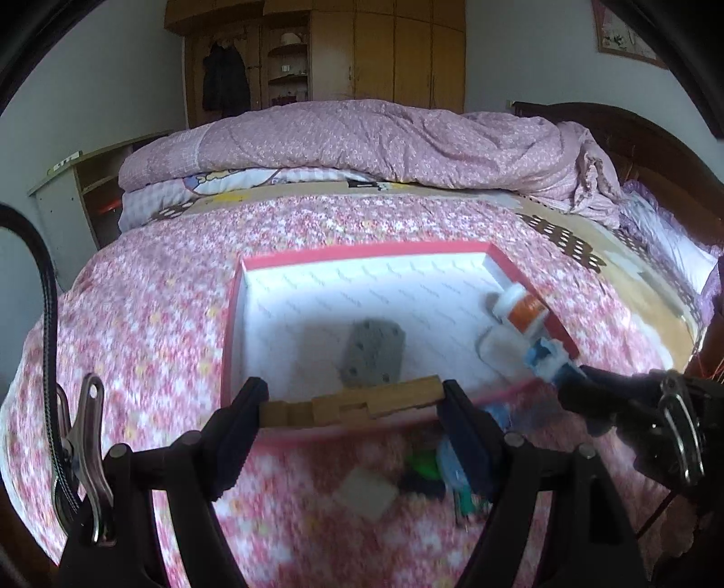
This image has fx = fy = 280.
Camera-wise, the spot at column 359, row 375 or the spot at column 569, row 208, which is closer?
The spot at column 359, row 375.
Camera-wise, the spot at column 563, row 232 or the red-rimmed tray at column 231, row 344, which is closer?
The red-rimmed tray at column 231, row 344.
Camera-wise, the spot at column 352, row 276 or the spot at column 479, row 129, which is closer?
The spot at column 352, row 276.
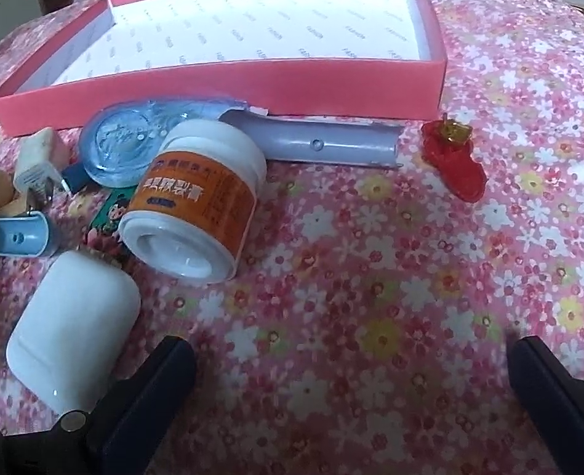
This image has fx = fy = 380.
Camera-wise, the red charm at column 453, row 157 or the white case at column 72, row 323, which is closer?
The white case.
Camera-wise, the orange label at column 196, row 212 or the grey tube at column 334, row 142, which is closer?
The orange label.
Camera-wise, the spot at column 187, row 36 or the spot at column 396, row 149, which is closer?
The spot at column 396, row 149.
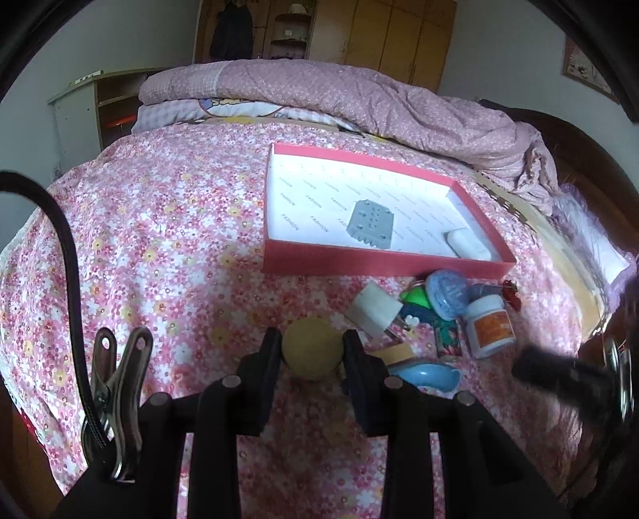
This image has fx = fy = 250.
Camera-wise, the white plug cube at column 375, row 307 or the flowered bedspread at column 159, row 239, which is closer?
The white plug cube.
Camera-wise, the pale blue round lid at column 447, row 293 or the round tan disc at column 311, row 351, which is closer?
The round tan disc.
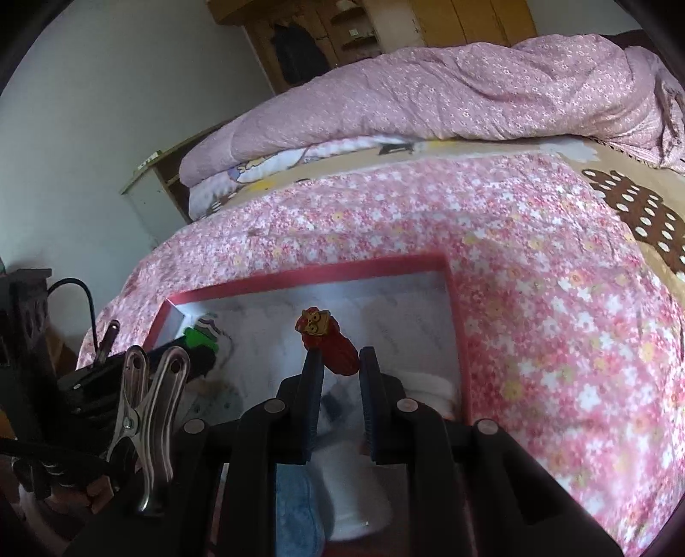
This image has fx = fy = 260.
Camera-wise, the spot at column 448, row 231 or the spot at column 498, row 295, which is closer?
The spot at column 498, row 295.
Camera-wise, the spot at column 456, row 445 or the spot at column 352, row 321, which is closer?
The spot at column 456, row 445.
